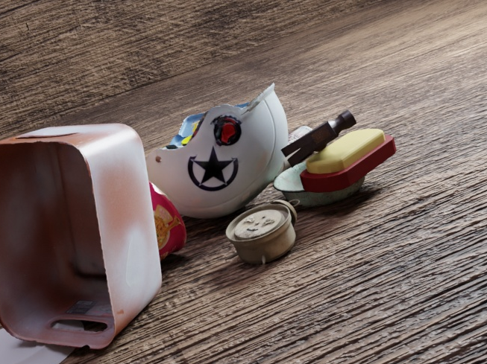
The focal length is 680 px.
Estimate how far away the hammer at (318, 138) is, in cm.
114.7
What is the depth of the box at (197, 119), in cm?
139.9
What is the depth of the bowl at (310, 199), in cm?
110.0
